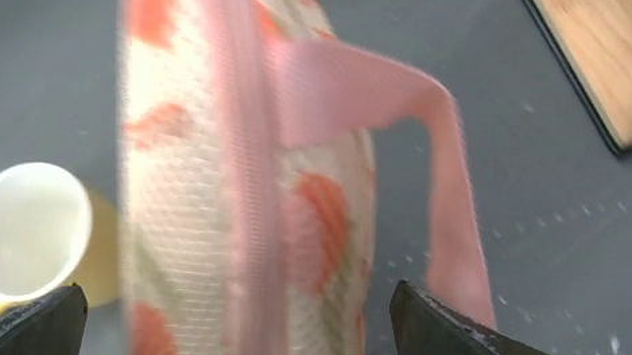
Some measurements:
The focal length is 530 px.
Measured directly from the gripper's fingertips, is the yellow mug @ (37,231) more than 14 centimeters away? -> Yep
Should the gripper move to the right or to the left in order to pull away from the pink strap @ (336,88)? -> Left
Toward the pink strap @ (336,88), how far does the bag @ (248,108) need to go in each camera direction: left/right, up/down, forward/back? -> Right by 1.8 centimeters, up by 0.5 centimeters, forward by 0.5 centimeters
